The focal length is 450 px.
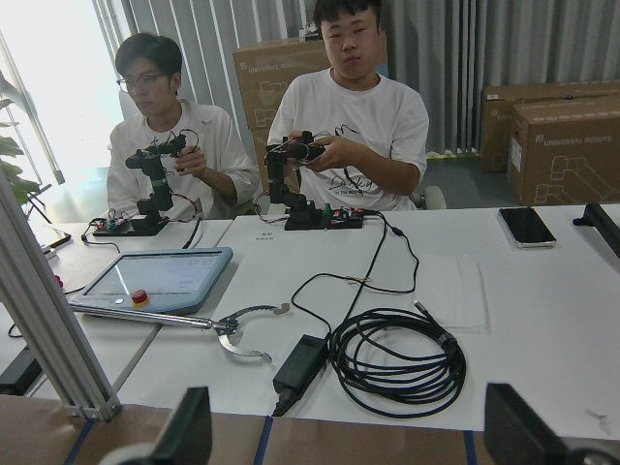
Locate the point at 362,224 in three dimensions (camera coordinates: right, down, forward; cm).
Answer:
(11.3, -1.9, 100.0)

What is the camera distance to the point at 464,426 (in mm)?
508

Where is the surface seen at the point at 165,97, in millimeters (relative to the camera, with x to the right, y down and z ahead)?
(-385, -354, 1180)

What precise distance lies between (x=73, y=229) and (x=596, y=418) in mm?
1247

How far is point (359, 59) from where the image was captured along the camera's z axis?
3.530ft

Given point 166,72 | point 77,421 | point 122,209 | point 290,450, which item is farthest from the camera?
point 122,209

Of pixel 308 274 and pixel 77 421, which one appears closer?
pixel 77 421

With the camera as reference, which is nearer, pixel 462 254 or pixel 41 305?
pixel 41 305

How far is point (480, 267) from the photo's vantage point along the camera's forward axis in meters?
0.81

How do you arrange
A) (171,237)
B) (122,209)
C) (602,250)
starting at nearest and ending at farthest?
1. (602,250)
2. (171,237)
3. (122,209)

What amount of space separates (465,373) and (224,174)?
895 mm

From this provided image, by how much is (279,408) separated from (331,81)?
2.763ft

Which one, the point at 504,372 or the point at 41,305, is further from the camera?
the point at 504,372

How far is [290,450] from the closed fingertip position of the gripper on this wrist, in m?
0.40

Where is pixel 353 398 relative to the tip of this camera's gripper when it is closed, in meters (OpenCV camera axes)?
(0.040, 0.150, 0.404)

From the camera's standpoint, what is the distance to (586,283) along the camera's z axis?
0.73m

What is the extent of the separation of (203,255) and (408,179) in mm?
512

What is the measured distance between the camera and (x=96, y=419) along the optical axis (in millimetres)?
610

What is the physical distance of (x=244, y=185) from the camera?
52.59 inches

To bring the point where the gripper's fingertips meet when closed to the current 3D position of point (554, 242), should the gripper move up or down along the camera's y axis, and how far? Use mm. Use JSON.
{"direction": "up", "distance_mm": 39}

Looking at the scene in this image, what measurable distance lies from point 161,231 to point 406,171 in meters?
0.61

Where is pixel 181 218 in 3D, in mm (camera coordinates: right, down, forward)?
(-348, -38, 1204)

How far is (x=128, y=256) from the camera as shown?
1.02 meters

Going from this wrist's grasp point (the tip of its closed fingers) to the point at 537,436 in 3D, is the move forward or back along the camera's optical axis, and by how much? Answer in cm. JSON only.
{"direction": "back", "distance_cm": 4.8}

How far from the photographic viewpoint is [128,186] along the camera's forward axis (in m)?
1.31

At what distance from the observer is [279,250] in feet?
3.21

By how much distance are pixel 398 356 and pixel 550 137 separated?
1.81 metres
